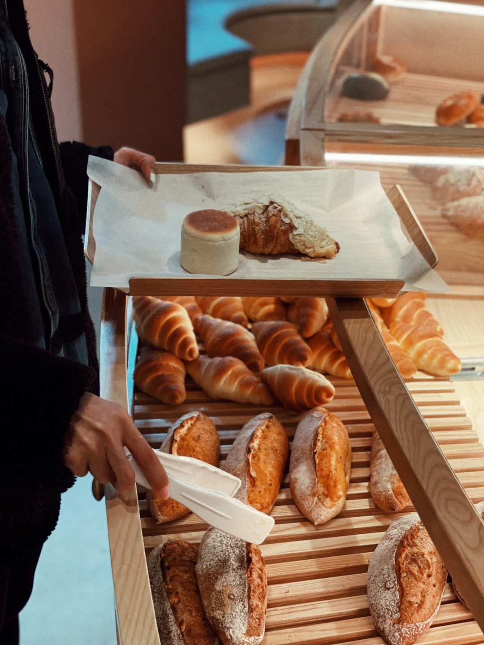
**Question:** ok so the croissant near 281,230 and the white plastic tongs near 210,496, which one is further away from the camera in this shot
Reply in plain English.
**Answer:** The croissant is more distant.

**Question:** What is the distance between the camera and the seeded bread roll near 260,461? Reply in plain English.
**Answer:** The depth is 101.7 cm.

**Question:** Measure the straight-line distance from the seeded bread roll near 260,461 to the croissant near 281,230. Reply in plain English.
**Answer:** Just about 28.1 cm.

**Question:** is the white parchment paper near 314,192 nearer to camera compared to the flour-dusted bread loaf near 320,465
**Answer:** no

